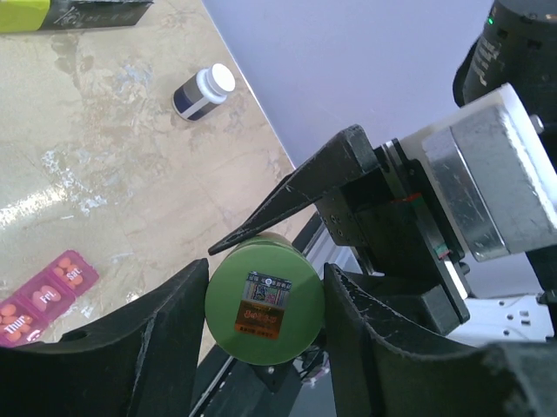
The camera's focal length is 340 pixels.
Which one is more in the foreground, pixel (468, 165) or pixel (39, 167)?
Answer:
pixel (468, 165)
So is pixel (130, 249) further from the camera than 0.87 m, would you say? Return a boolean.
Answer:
False
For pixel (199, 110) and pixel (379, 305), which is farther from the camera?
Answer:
pixel (199, 110)
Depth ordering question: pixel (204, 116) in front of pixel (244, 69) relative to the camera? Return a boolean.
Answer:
True
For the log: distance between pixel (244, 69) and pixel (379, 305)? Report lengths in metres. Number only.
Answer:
0.658
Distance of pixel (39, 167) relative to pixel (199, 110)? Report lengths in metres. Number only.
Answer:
0.211
